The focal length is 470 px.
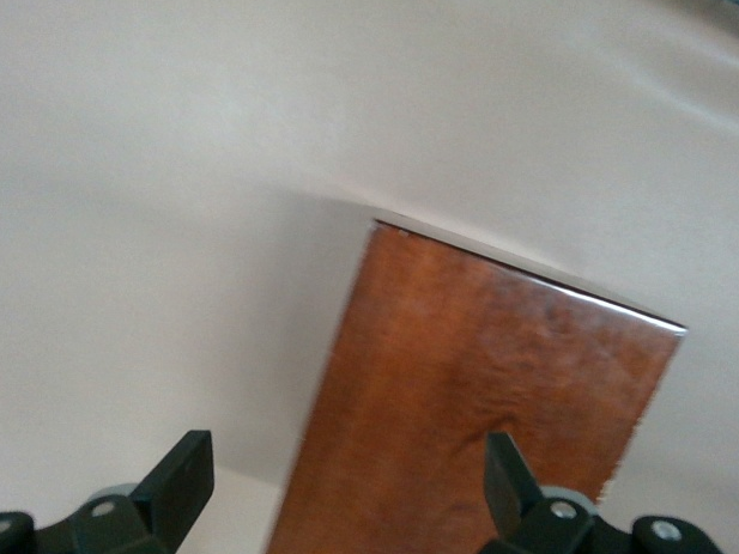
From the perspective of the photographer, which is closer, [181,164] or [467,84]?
[467,84]

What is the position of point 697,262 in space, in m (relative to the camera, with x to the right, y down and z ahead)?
(0.397, -0.017, 0.549)

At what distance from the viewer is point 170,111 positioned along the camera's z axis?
55.9 cm

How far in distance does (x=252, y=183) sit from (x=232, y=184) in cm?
2.4

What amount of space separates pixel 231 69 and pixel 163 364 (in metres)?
0.38

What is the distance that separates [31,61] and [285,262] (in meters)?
0.38

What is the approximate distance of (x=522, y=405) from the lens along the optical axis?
1.218ft

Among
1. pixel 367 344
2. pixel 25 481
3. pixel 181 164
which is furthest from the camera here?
pixel 25 481

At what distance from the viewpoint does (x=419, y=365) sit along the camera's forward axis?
0.37m

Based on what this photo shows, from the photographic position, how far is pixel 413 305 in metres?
0.36

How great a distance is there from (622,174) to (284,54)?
0.42m

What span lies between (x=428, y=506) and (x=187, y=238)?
0.42 m

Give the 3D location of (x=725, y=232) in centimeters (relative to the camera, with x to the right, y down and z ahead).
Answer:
(42.4, -5.3, 54.1)

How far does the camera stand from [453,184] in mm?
551

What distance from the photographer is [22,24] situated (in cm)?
55.3

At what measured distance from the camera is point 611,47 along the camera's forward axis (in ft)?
1.69

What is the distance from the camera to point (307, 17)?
20.88 inches

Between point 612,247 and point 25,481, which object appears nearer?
point 612,247

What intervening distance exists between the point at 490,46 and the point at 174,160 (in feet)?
1.30

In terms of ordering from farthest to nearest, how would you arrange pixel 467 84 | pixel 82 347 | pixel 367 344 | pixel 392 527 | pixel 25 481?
pixel 25 481
pixel 82 347
pixel 467 84
pixel 392 527
pixel 367 344

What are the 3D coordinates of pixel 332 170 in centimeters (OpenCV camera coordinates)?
(-4.4, -12.7, 55.8)

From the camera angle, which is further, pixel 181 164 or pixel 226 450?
pixel 226 450

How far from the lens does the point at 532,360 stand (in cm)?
36.5
